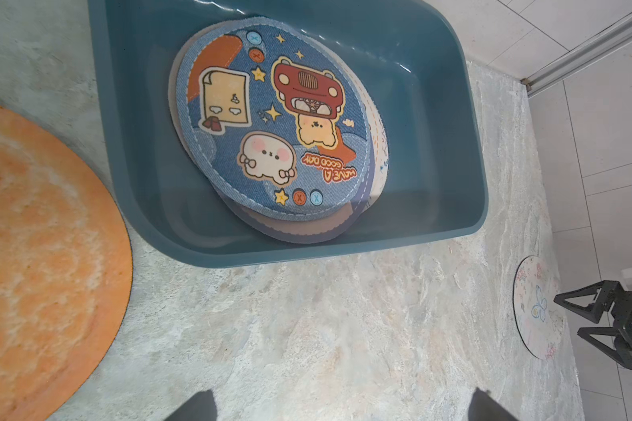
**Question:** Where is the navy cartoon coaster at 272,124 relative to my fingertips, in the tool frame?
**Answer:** Left: 6.6 cm; up: 6.8 cm; forward: 19.7 cm.

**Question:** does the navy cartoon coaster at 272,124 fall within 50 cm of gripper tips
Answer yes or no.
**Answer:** Yes.

